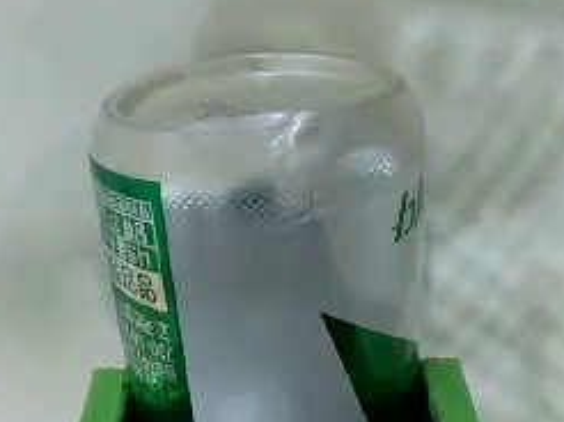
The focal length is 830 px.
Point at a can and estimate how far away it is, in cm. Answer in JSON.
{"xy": [260, 177], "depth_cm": 11.2}
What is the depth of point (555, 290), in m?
0.174
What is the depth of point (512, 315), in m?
0.176
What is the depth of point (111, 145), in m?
0.119
